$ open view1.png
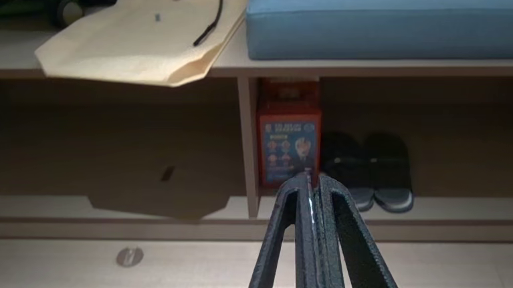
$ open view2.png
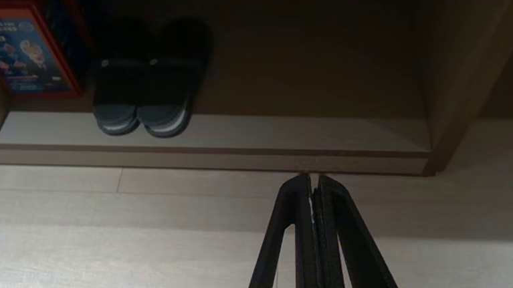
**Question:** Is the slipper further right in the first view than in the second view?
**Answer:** Yes.

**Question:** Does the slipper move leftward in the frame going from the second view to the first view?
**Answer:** No.

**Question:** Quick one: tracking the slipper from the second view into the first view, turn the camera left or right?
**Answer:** Right.

